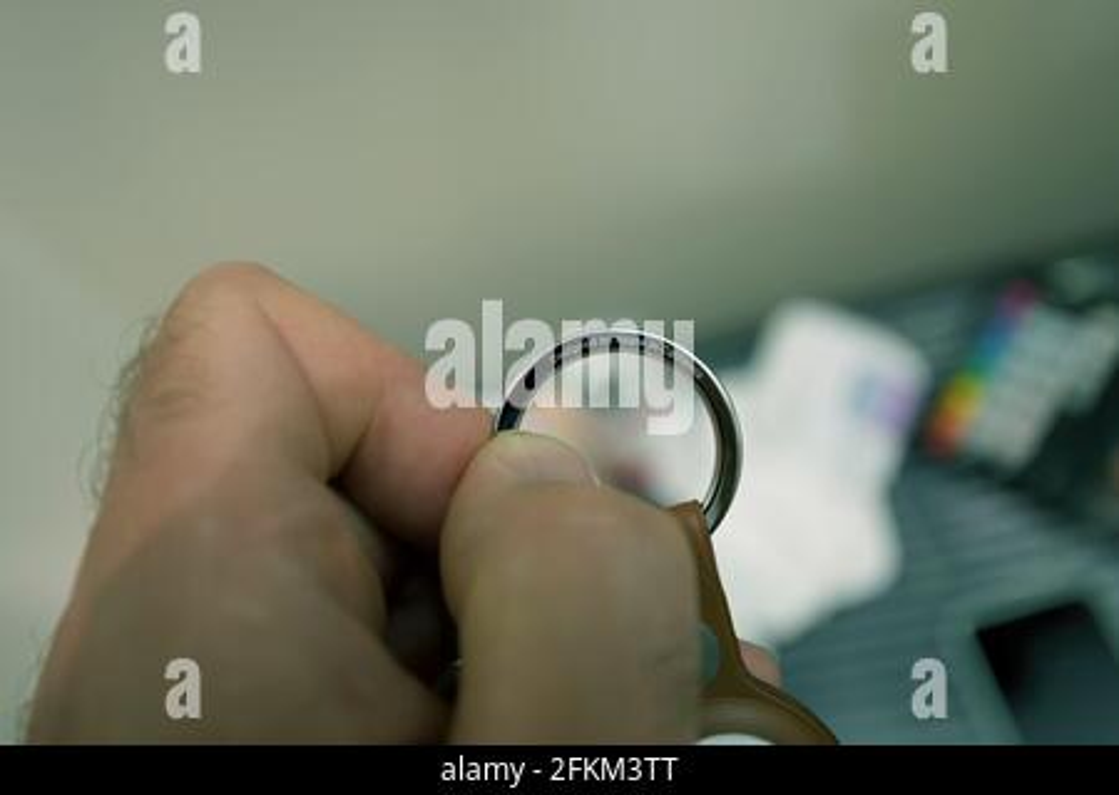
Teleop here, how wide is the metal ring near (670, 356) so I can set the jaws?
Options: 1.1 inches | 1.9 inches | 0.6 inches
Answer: 1.1 inches
